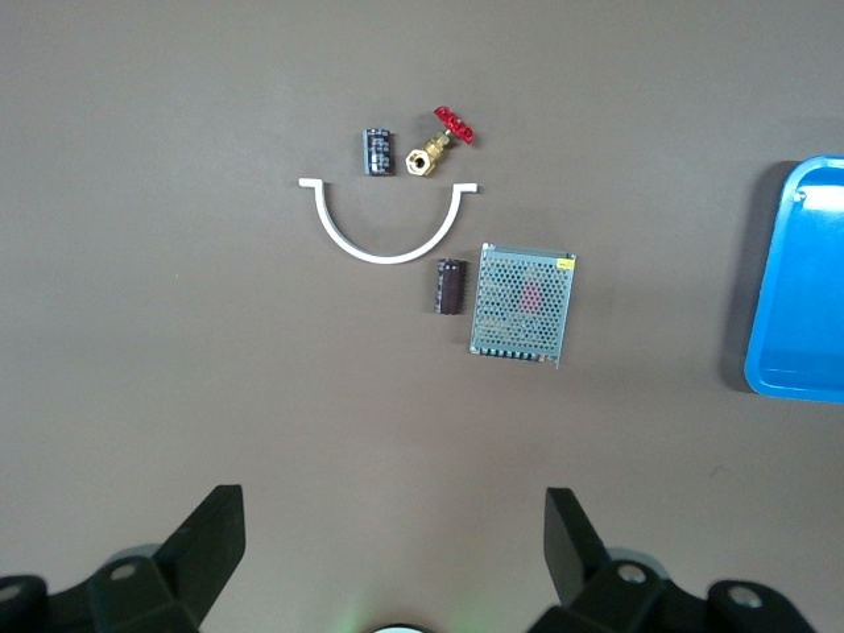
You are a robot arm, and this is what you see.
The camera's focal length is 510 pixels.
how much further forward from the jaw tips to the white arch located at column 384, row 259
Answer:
0.424 metres
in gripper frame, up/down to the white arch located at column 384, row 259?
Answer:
0.097 metres up
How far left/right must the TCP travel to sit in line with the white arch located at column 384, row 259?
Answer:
0.038 metres to the left
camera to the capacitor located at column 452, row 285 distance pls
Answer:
0.578 metres
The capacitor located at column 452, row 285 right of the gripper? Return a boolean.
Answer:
true
